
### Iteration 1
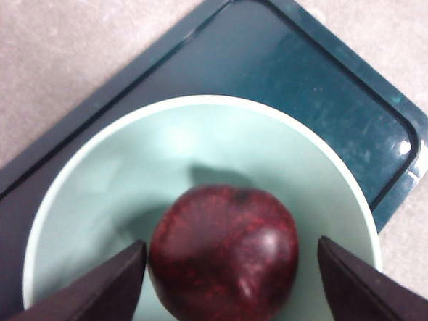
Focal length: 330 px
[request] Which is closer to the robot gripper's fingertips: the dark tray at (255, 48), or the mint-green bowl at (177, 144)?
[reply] the mint-green bowl

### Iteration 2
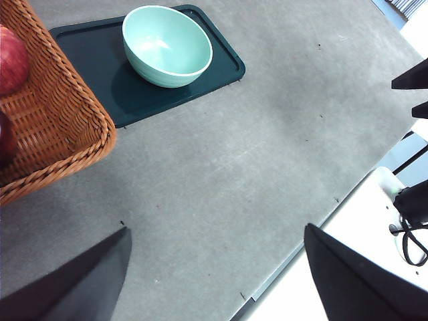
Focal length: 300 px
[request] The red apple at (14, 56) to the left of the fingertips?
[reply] yes

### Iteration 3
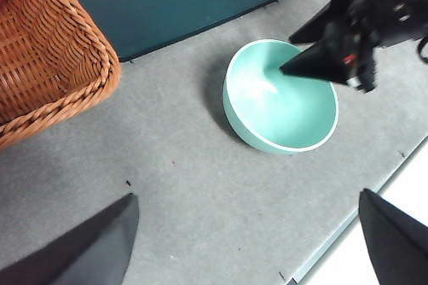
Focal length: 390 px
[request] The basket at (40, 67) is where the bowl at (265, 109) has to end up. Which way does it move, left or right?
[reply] left
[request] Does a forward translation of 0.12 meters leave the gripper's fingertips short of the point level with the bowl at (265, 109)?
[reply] yes
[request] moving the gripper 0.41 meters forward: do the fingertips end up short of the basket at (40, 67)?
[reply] no
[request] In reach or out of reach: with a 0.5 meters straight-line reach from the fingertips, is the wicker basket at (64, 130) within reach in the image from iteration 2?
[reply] yes
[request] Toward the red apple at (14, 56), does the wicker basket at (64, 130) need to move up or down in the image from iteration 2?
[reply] up
